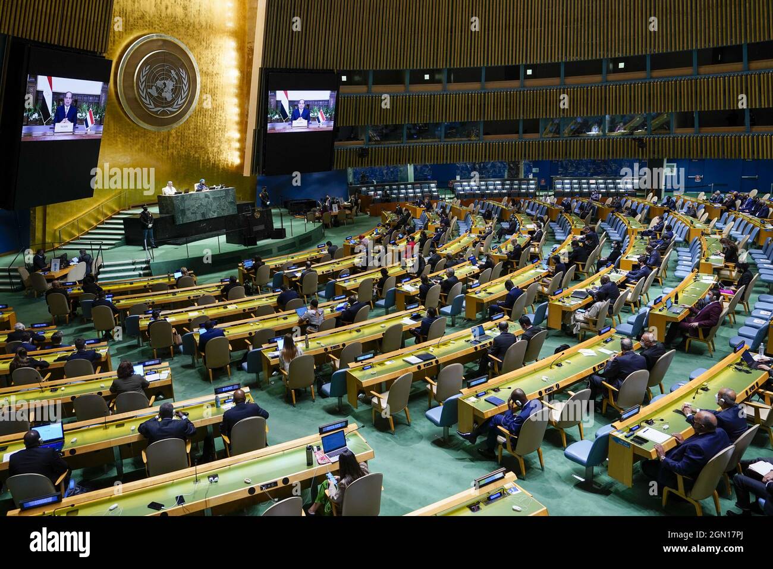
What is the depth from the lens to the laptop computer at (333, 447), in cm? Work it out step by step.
Edge pixels: (333, 431), (333, 461)
Real span across the line of sight ≈ 30.9 cm
Span in pixels = 461 - 431 = 30 px
Focal length ≈ 600 px
Distance = focal length * real span / span in pixels = 600 * 30.9 / 30 = 618.0 cm
